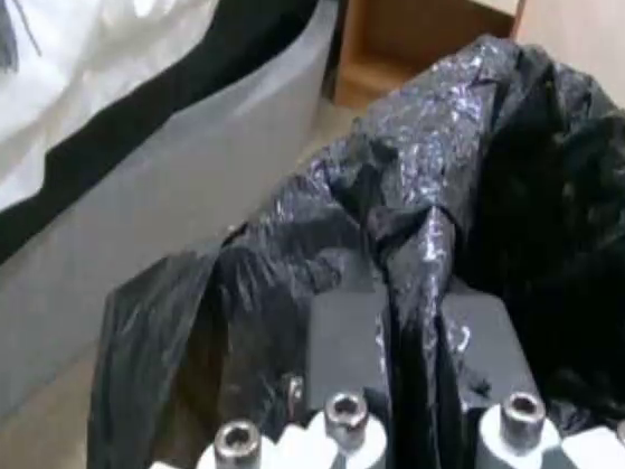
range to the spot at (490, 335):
0.11 m
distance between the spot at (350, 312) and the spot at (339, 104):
1.35 m
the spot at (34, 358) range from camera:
0.62 m
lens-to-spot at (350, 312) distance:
0.11 m
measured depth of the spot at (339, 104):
1.43 m
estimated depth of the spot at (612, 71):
1.50 m
